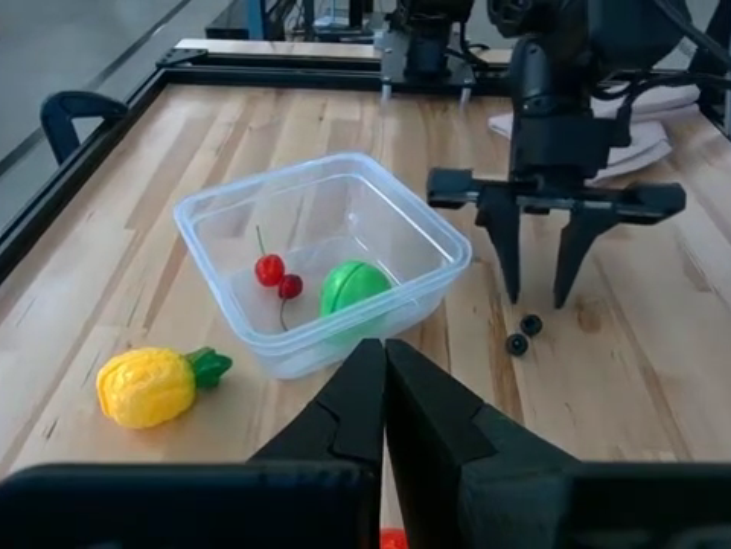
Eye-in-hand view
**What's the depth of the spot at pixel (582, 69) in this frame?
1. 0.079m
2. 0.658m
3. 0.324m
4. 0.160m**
3

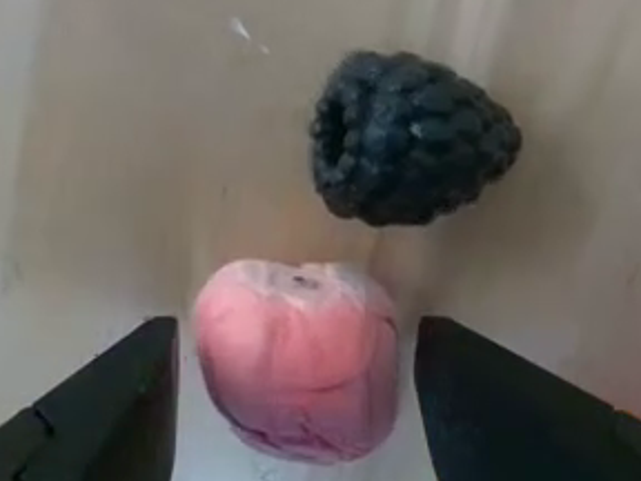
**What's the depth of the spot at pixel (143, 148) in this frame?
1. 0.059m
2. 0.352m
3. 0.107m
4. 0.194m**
3

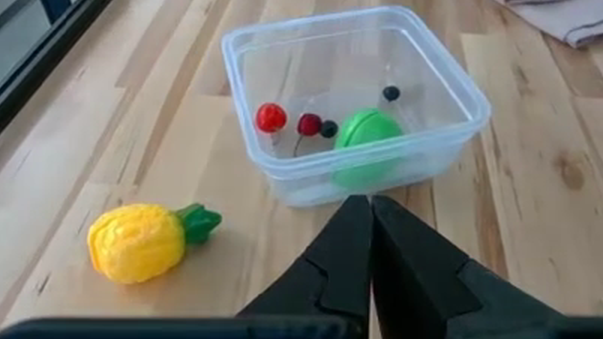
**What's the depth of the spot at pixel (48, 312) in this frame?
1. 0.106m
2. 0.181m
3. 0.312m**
3

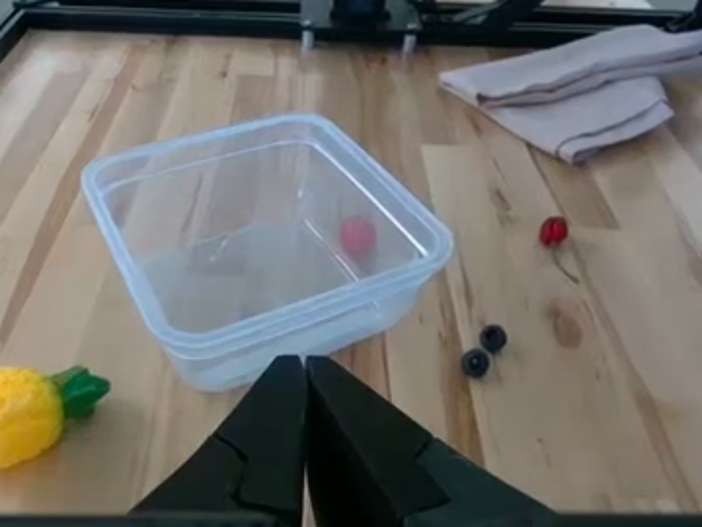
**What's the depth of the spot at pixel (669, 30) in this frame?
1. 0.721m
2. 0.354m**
1

